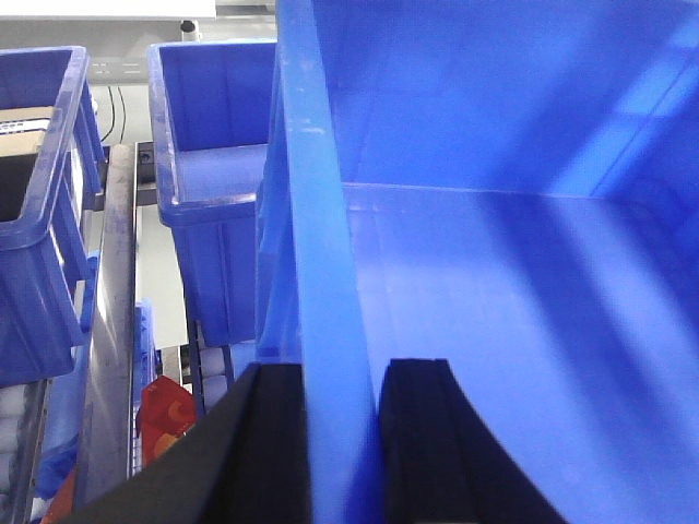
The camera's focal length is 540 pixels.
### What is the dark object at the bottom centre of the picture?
A black gripper

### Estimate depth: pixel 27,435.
0.463 m

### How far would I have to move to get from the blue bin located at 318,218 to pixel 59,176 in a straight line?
0.398 m

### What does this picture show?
A close view from above of a black gripper at the rim of an empty-looking blue plastic bin, with more blue bins and metal rails behind it.

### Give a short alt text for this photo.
Black gripper at a blue bin's rim

